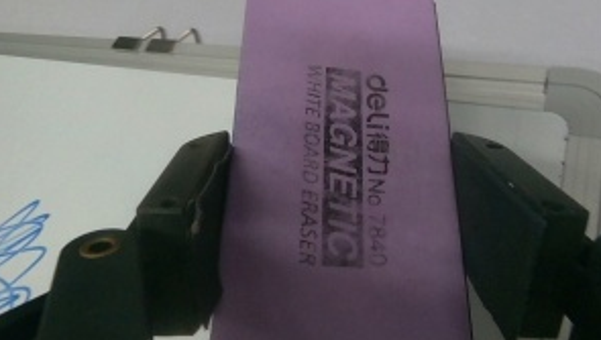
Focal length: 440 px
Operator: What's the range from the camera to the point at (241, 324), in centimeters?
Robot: 8.3 centimeters
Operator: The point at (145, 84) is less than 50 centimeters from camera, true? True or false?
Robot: true
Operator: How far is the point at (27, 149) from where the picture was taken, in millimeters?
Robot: 232 millimeters
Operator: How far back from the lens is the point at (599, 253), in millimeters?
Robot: 65 millimeters
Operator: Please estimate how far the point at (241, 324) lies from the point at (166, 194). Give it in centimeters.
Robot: 2.8 centimeters
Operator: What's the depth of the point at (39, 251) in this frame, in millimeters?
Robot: 199 millimeters
